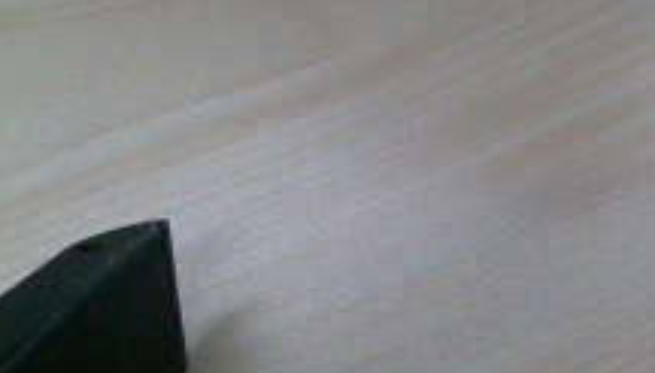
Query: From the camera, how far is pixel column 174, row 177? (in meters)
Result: 0.120
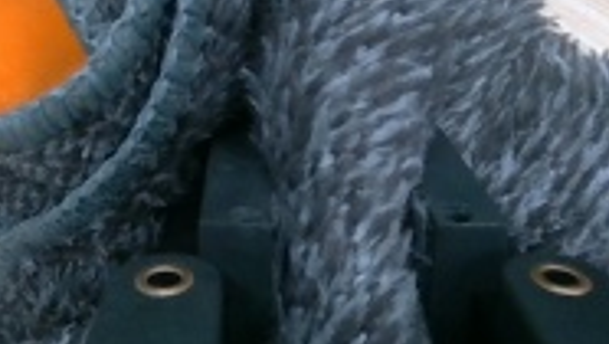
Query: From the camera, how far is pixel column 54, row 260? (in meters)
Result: 0.090
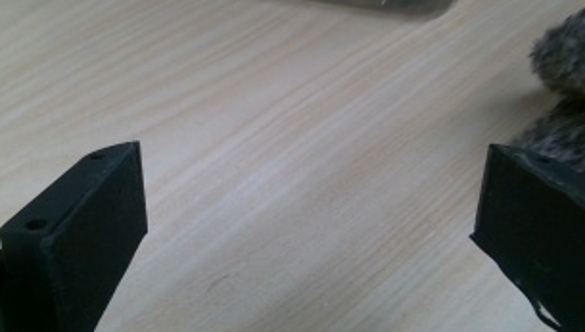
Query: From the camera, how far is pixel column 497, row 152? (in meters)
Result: 0.087
